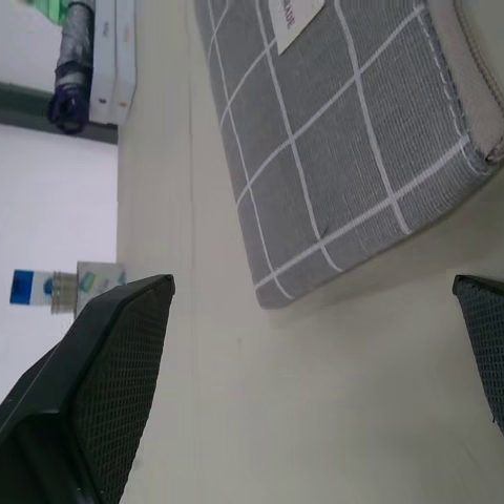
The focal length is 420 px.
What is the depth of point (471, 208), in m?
0.097
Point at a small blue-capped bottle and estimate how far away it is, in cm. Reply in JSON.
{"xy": [32, 287], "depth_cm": 51.5}
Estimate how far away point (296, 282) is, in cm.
15.1
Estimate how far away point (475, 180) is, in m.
0.089
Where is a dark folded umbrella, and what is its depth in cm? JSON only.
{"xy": [74, 58], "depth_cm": 56.2}
